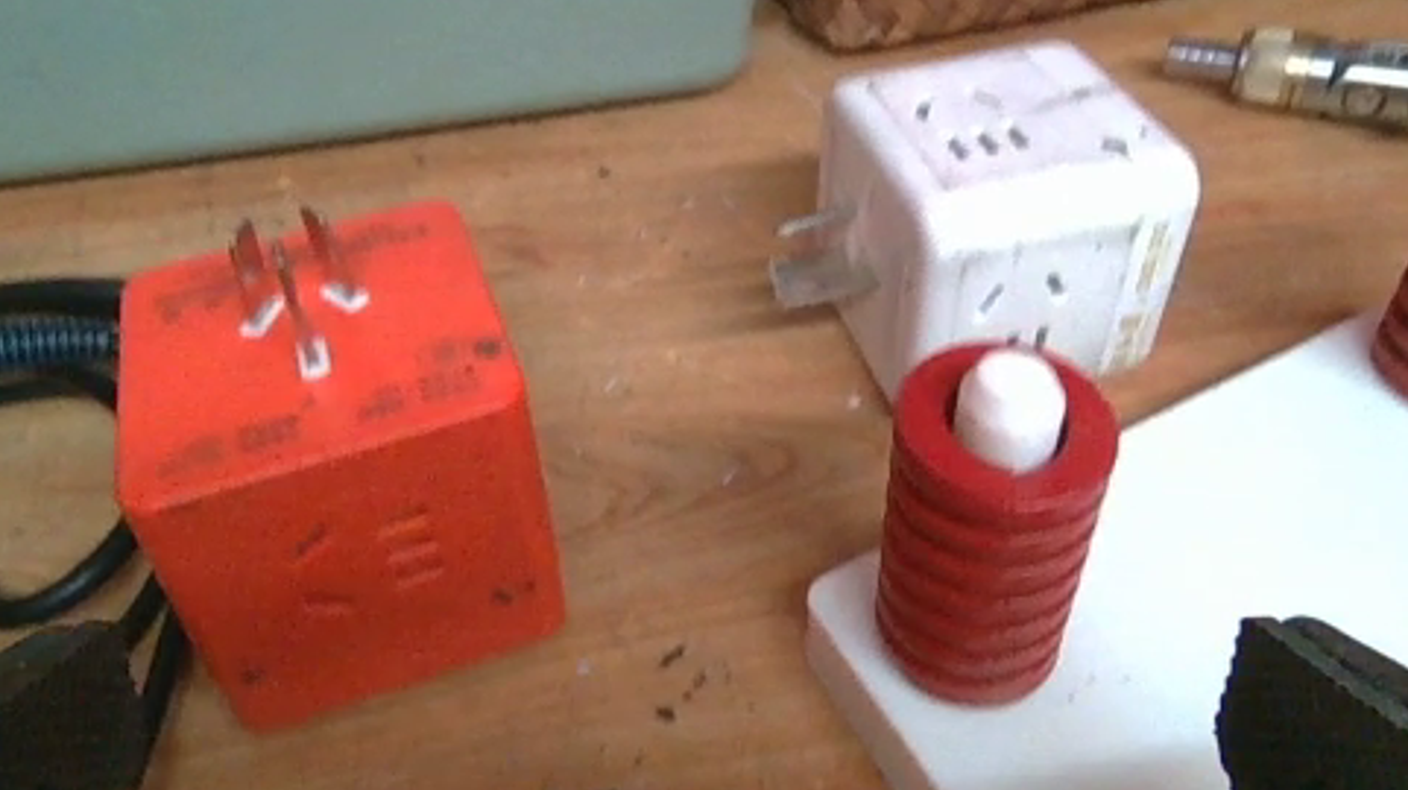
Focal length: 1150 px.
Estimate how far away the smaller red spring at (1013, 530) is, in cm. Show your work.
Physical size ≈ 2.7 cm
Edges: (888, 509), (1090, 543)
Size in pixels = sqrt((1090 - 888)^2 + (543 - 509)^2) = 205 px
Distance = focal length * physical size / size in pixels = 1150 * 2.7 / 205 = 15.1 cm
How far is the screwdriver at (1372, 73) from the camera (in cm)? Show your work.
Physical size ≈ 2.2 cm
Edges: (1369, 123), (1375, 41)
Size in pixels = sqrt((1375 - 1369)^2 + (123 - 41)^2) = 82 px
Distance = focal length * physical size / size in pixels = 1150 * 2.2 / 82 = 30.9 cm
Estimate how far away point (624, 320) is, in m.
0.269
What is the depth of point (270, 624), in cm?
17.7
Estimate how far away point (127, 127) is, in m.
0.306
